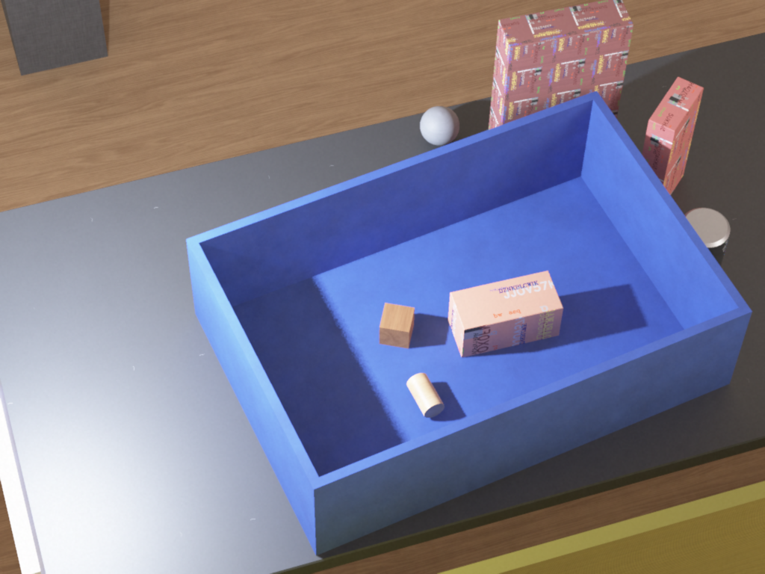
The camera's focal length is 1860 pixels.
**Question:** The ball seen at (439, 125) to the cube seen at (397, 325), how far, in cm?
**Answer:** 34 cm

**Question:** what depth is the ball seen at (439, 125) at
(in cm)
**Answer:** 265 cm

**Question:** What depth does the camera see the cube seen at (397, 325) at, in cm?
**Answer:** 246 cm

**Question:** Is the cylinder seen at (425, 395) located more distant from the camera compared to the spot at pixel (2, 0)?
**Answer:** no

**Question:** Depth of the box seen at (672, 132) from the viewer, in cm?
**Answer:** 247 cm

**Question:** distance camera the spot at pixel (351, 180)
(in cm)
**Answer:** 244 cm

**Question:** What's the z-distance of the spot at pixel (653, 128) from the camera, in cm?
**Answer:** 249 cm

